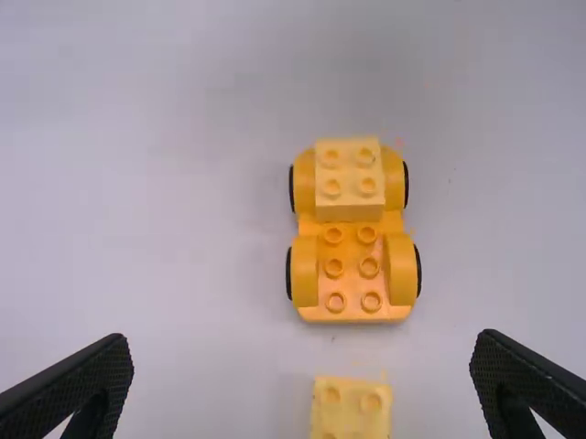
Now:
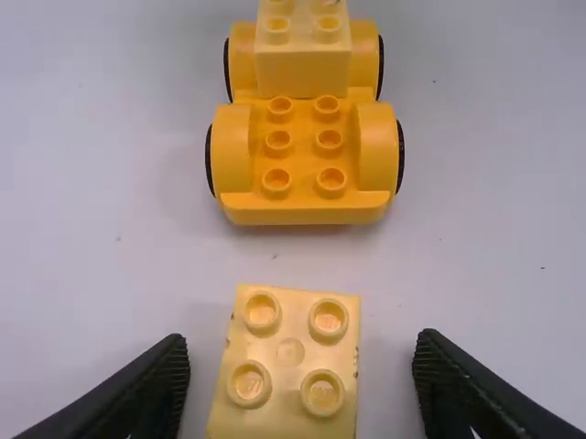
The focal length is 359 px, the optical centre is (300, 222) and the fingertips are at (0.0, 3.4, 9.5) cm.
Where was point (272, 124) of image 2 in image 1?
[328, 248]
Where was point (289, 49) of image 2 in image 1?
[341, 203]
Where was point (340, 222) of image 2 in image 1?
[377, 323]
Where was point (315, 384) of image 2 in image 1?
out of view
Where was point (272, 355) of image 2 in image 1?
[340, 427]
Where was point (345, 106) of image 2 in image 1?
[380, 230]
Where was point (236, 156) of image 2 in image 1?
[309, 284]
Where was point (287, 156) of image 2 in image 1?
[341, 277]
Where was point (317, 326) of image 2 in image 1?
[365, 409]
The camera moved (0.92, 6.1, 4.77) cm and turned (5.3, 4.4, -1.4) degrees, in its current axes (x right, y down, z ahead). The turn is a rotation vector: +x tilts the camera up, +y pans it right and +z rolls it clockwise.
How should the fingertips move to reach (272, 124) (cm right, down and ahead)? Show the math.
In image 1: (328, 248)
Lens distortion: small
With the camera's turn undone = (328, 248) rotated by (-5.3, -4.4, 1.4) degrees = (299, 282)
Shift in y = 282 - 124 = 158 px
Pixels from centre = 282 - 222 = 60 px
Depth = (focal length × move down - pixels from centre × move ahead) / shift = (359 × 6.1 - 60 × 4.77) / 158 = (2189.9 - 286.2) / 158 = 1903.7 / 158 = 12.0 cm
Right of the camera = (x - centre x) × depth / focal length = (272 - 300) × 12.0 / 359 = -0.9 cm
Down from the camera = (y - centre y) × depth / focal length = (124 - 222) × 12.0 / 359 = -3.3 cm
From the fingertips = (right, down, depth) - fingertips = (-0.9, -3.3, 12.0) - (0.0, 3.4, 9.5) = (-0.9, -6.7, 2.5) cm
If I closed now, would that point be between the fingertips? no
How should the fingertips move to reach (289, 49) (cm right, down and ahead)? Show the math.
In image 1: (341, 203)
Lens distortion: small
With the camera's turn undone = (341, 203) rotated by (-5.3, -4.4, 1.4) degrees = (313, 237)
Shift in y = 237 - 49 = 188 px
Pixels from centre = 237 - 222 = 15 px
Depth = (focal length × move down - pixels from centre × move ahead) / shift = (359 × 6.1 - 15 × 4.77) / 188 = (2189.9 - 71.55) / 188 = 2118.35 / 188 = 11.3 cm
Right of the camera = (x - centre x) × depth / focal length = (289 - 300) × 11.3 / 359 = -0.3 cm
Down from the camera = (y - centre y) × depth / focal length = (49 - 222) × 11.3 / 359 = -5.4 cm
From the fingertips = (right, down, depth) - fingertips = (-0.3, -5.4, 11.3) - (0.0, 3.4, 9.5) = (-0.3, -8.8, 1.8) cm
If I closed now, would that point be between the fingertips? no
